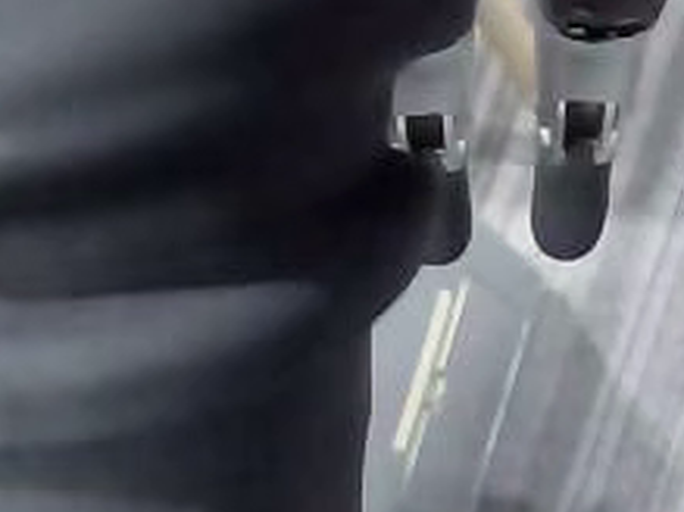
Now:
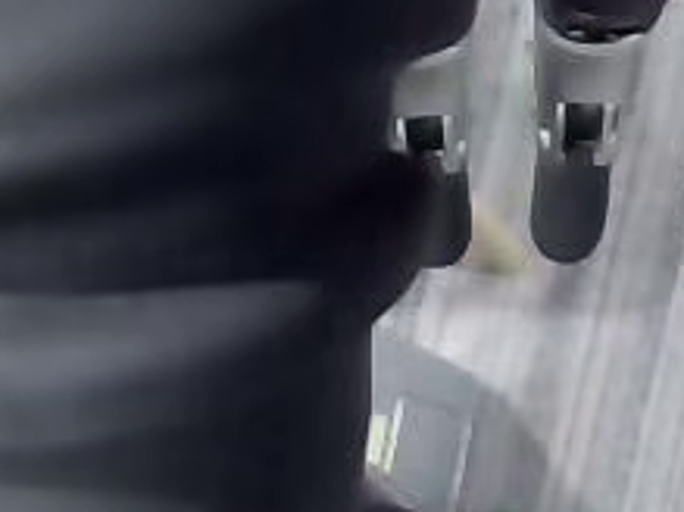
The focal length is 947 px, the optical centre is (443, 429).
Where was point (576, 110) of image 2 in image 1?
on the gripper
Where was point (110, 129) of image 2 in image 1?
on the gripper
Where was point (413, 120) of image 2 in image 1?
on the gripper
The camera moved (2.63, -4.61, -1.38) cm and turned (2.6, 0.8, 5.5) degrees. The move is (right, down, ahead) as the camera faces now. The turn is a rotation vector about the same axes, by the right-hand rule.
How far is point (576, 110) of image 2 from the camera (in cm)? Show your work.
Match in image 1: it moves with the camera, so can't triangulate
Estimated depth ≈ 15.8 cm
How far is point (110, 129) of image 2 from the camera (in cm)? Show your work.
Match in image 1: it moves with the camera, so can't triangulate
Estimated depth ≈ 4.4 cm
